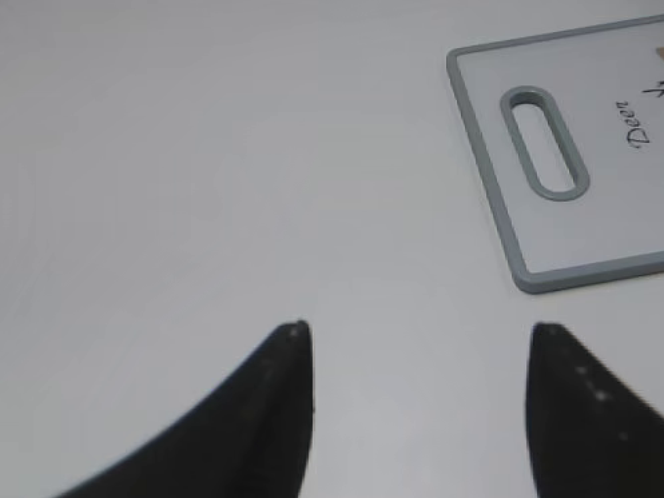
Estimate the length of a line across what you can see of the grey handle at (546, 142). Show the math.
Actual span ≈ 3.9 cm
Endpoints: (519, 154), (568, 133)
Span in pixels = √((568 − 519)² + (154 − 133)²) = 53 px
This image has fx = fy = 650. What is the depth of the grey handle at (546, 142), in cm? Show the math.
Depth = focal length × actual span ÷ span in pixels = 650 × 3.9 ÷ 53 = 47.8 cm
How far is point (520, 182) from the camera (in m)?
0.433
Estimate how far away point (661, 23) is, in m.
0.529
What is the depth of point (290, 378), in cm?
10.1
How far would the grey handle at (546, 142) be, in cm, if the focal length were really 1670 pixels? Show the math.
Depth = focal length × actual span ÷ span in pixels = 1670 × 3.9 ÷ 53 = 122.9 cm
